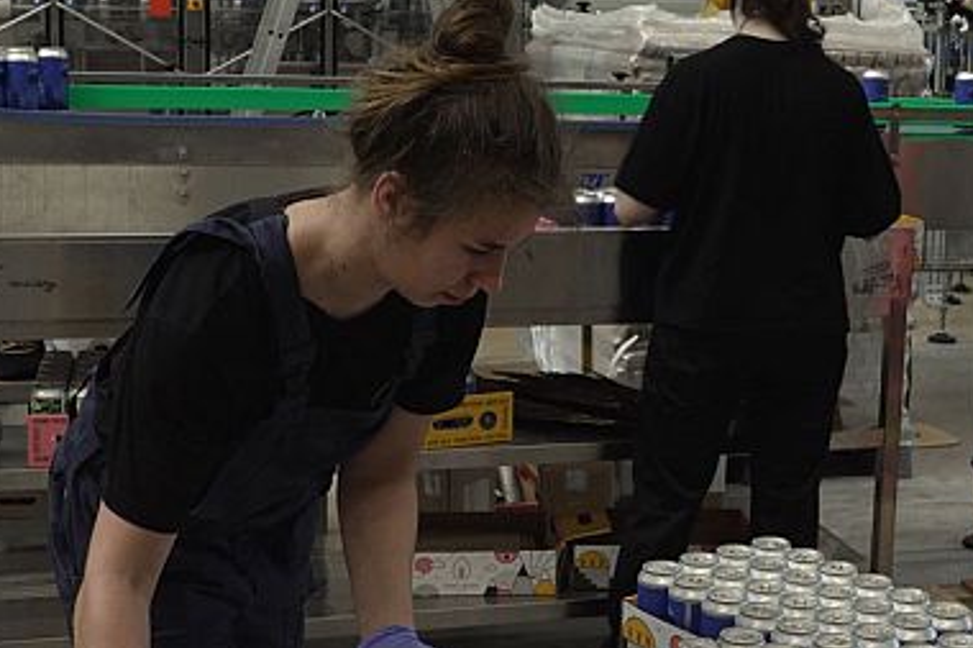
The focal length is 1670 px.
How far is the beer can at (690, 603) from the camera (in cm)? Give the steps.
Opposite edges: (696, 573), (685, 630)
Real size ≈ 7.3 cm
Apparent size = √((696 - 685)² + (630 - 573)²) = 58 px
Depth = focal length · real size / apparent size = 1670 · 7.3 / 58 = 210.2 cm
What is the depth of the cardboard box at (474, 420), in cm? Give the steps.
Opposite edges: (425, 433), (514, 426)
Real size ≈ 18.8 cm
Apparent size = √((514 - 425)² + (433 - 426)²) = 89 px
Depth = focal length · real size / apparent size = 1670 · 18.8 / 89 = 352.8 cm
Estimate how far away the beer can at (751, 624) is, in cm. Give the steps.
Opposite edges: (720, 638), (779, 606)
Real size ≈ 8.1 cm
Apparent size = √((779 - 720)² + (638 - 606)²) = 67 px
Depth = focal length · real size / apparent size = 1670 · 8.1 / 67 = 201.9 cm
